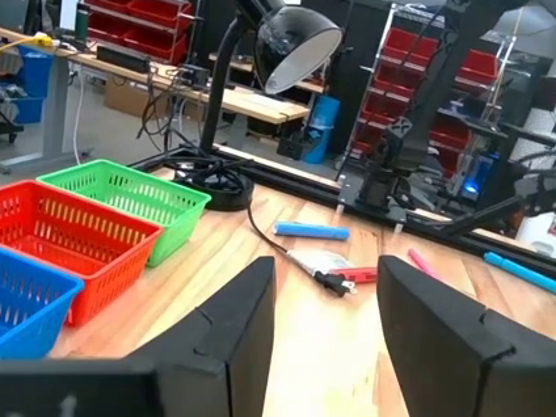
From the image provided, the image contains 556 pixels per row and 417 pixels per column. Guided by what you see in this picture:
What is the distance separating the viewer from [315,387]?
0.343m

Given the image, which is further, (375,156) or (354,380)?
(375,156)

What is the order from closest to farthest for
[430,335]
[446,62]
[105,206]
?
[430,335] → [105,206] → [446,62]

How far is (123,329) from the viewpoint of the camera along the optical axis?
348 millimetres

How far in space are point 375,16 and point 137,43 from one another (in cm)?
264.9

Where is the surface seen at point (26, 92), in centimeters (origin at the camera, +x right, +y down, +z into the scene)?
(-191.7, -88.7, 326.8)

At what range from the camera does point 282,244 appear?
22.36 inches

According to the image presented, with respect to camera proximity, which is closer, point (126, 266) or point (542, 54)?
point (126, 266)

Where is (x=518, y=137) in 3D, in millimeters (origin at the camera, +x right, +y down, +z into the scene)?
(2109, -626, 3630)

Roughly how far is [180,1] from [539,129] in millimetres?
3849

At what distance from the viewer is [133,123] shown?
4.068 meters

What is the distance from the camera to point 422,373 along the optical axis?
78mm

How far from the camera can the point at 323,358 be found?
0.378m

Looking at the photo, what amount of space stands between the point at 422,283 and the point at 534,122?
14.474 feet

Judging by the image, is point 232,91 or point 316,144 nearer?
point 232,91

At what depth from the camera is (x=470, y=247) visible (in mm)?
735

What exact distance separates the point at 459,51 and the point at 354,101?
163.75 inches

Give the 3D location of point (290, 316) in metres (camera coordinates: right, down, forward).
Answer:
(0.013, 0.108, 0.424)

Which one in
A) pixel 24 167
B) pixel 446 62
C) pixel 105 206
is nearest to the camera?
pixel 105 206

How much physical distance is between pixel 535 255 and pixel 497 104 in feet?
12.164

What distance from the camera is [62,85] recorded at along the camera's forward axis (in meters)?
2.590

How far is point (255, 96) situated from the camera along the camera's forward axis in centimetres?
234.9

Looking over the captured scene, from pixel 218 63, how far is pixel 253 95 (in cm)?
181.1
